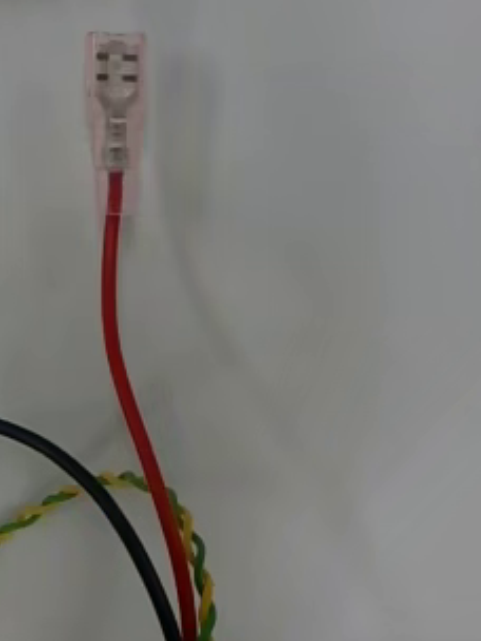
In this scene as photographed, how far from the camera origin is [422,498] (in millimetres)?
127

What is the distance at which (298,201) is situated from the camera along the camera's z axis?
0.116 metres

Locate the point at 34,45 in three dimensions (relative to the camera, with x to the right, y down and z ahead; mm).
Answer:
(-28, -38, 112)

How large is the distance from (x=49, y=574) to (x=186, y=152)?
0.070 meters

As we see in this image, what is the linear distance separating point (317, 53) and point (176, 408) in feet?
0.178

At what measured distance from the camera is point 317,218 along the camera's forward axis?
11.7 cm

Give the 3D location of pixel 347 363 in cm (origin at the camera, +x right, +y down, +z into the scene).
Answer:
(1.5, 0.6, 12.2)

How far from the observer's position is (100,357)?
12.3 centimetres

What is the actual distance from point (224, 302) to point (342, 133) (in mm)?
29

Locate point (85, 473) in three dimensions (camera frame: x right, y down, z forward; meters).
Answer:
(-0.024, 0.024, 0.127)

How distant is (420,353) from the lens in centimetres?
12.1

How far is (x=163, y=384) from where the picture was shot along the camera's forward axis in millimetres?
124

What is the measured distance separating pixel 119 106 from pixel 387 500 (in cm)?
7.0

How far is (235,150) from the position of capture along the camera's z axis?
11.5 cm

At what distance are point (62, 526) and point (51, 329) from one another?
0.032 metres

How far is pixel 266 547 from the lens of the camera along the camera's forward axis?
0.425 ft

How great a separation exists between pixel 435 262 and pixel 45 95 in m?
0.059

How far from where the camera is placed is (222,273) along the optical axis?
4.70 inches
